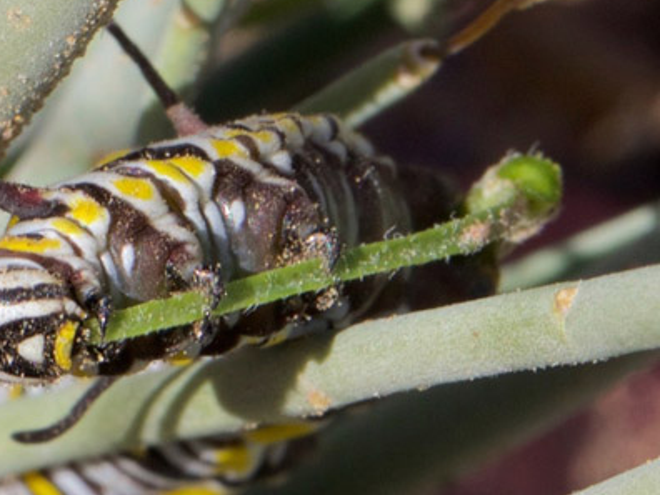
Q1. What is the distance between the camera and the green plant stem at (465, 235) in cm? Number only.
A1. 7.3

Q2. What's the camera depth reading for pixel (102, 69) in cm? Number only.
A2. 9.4

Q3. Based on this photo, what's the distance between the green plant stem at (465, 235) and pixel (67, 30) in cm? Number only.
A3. 1.5

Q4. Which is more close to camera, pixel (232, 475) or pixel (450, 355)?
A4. pixel (450, 355)

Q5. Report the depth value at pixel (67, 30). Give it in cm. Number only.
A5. 6.9

